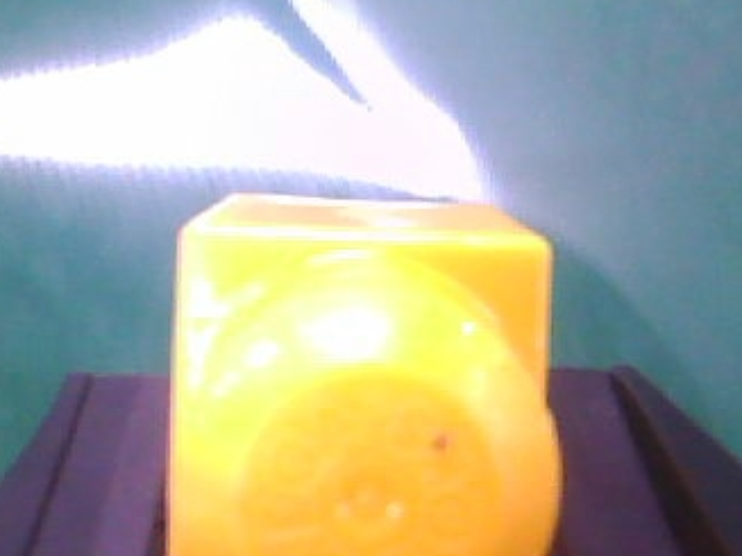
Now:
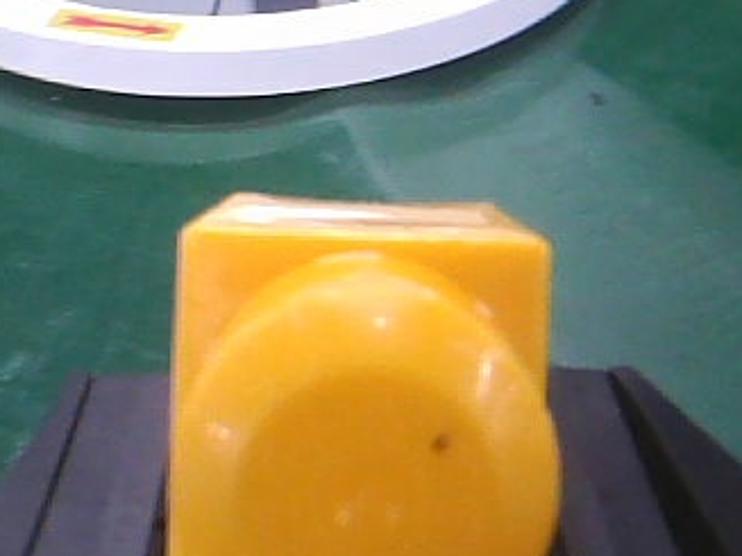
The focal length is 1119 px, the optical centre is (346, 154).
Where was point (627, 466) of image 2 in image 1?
on the gripper
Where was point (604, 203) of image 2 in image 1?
[632, 1]
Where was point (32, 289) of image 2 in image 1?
out of view
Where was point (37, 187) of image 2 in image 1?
out of view
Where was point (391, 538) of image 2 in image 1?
moved
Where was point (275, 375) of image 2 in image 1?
moved
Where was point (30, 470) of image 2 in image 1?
on the gripper
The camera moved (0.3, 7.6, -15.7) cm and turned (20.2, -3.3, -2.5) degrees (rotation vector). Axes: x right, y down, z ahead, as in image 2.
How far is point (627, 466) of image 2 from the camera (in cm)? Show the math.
In image 1: it moves with the camera, so can't triangulate
Estimated depth ≈ 10.6 cm
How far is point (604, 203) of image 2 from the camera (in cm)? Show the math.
In image 1: (632, 1)
Lens distortion: small
Without the rotation = (632, 1) rotated by (-20.2, 3.3, 2.5) degrees = (706, 416)
Shift in y = 416 - 203 = 213 px
Pixels from centre = 416 - 154 = 262 px
Depth = (focal length · move down - pixels from centre · move ahead) / shift = (1119 · 7.6 - 262 · (-15.7)) / 213 = (8504.4 - (-4113.4)) / 213 = 12617.8 / 213 = 59.2 cm
